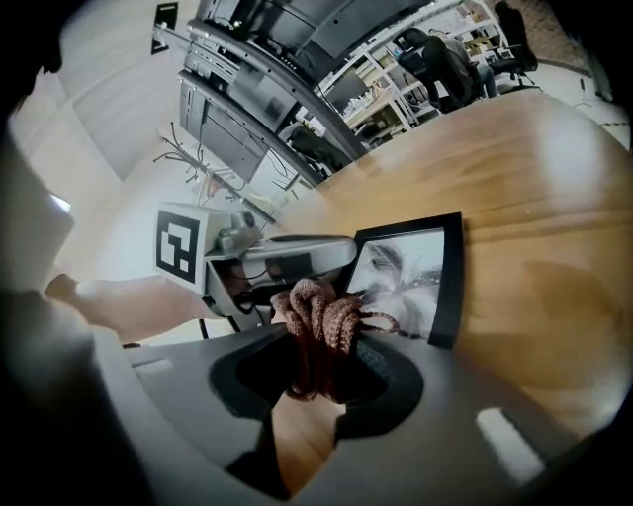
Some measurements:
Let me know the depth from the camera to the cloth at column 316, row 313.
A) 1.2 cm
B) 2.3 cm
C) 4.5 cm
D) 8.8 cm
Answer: D
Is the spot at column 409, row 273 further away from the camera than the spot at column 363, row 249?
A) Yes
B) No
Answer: B
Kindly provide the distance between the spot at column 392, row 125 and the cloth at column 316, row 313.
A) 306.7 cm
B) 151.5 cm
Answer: A
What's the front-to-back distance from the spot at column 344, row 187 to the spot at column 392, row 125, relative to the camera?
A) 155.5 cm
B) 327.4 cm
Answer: A
